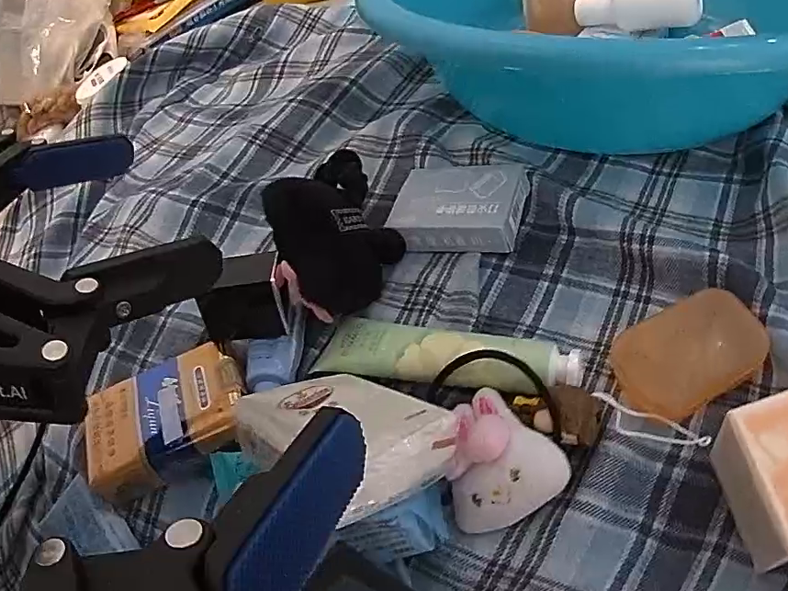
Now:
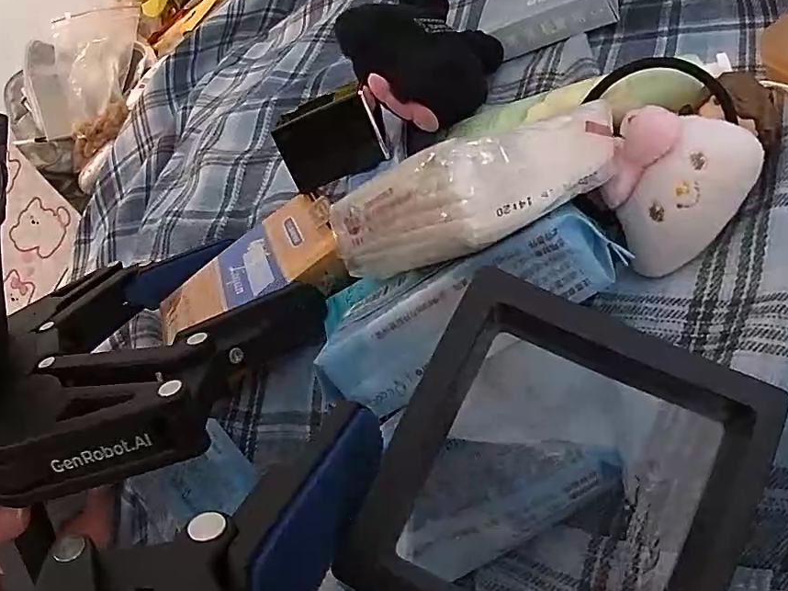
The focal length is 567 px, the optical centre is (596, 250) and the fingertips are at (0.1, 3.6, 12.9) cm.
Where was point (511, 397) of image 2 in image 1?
out of view
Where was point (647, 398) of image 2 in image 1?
out of view
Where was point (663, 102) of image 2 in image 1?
[510, 388]
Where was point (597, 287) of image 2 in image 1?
[419, 550]
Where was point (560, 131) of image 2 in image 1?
[413, 449]
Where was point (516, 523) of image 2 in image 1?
out of view
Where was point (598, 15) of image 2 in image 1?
[495, 243]
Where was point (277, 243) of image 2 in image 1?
[187, 392]
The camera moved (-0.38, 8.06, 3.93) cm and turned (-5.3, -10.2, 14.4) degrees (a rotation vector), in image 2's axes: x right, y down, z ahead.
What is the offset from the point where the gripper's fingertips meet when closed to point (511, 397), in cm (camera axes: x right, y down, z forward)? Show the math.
In image 1: out of view, so can't triangulate
Depth ≈ 12.2 cm
Right of the camera ≈ -1.9 cm
Down from the camera ≈ 3.3 cm
From the fingertips = (right, down, depth) - fingertips = (-1.9, 3.3, 12.2) - (0.1, 3.6, 12.9) = (-2.0, -0.3, -0.7) cm
Would the fingertips close on that exact spot? maybe
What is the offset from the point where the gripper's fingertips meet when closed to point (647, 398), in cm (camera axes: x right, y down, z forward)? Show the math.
In image 1: out of view, so can't triangulate
Depth ≈ 12.0 cm
Right of the camera = (x - centre x) × depth / focal length = (647 - 596) × 12.0 / 567 = 1.1 cm
Down from the camera = (y - centre y) × depth / focal length = (398 - 250) × 12.0 / 567 = 3.1 cm
From the fingertips = (right, down, depth) - fingertips = (1.1, 3.1, 12.0) - (0.1, 3.6, 12.9) = (1.0, -0.5, -0.9) cm
Would the fingertips close on that exact spot? yes
